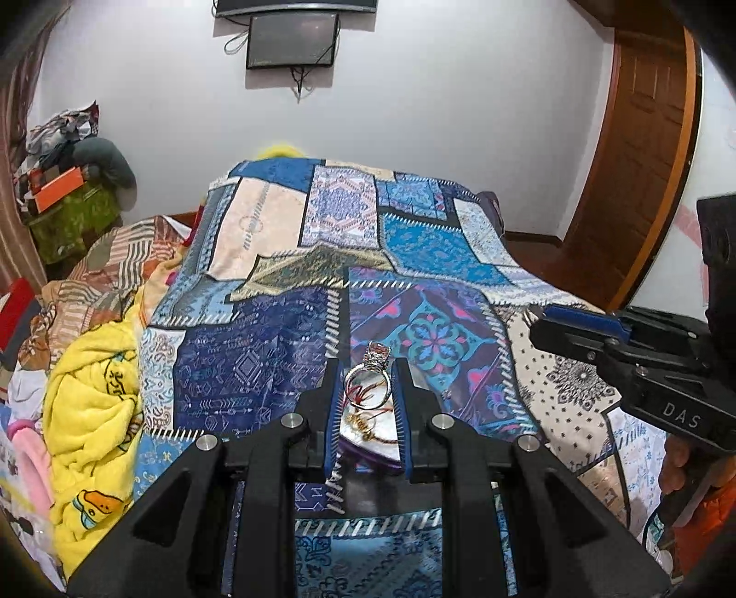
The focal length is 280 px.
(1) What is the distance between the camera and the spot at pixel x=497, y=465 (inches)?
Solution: 2.4 inches
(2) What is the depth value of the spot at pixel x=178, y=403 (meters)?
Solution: 0.244 meters
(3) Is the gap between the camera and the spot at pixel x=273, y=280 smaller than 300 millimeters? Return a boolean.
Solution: False
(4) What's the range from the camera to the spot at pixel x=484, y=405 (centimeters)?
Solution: 26.4 centimeters
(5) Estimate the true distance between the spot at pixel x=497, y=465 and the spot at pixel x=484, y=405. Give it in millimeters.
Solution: 231 millimeters
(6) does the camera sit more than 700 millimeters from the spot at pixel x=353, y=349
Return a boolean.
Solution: False
